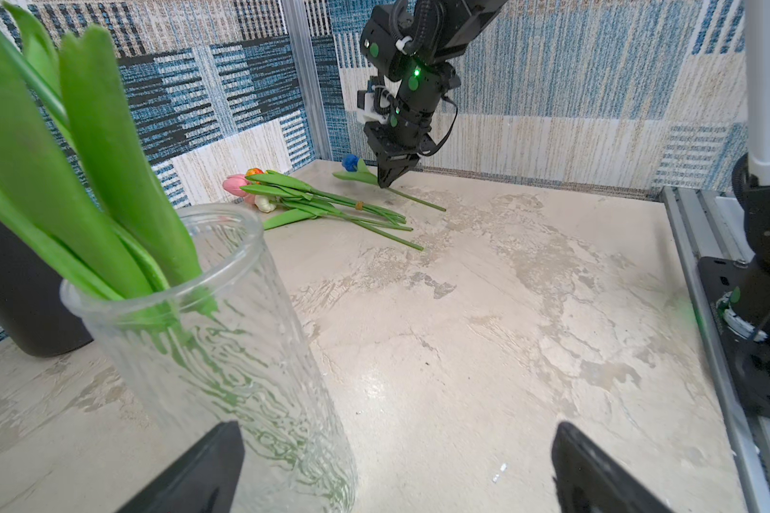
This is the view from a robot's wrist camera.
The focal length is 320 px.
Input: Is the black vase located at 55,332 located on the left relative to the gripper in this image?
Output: Yes.
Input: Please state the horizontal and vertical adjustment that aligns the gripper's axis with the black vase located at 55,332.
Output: Left by 0.361 metres and down by 0.138 metres.
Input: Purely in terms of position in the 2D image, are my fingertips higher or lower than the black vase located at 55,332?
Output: Lower.
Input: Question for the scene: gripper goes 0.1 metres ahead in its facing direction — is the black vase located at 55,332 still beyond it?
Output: Yes.
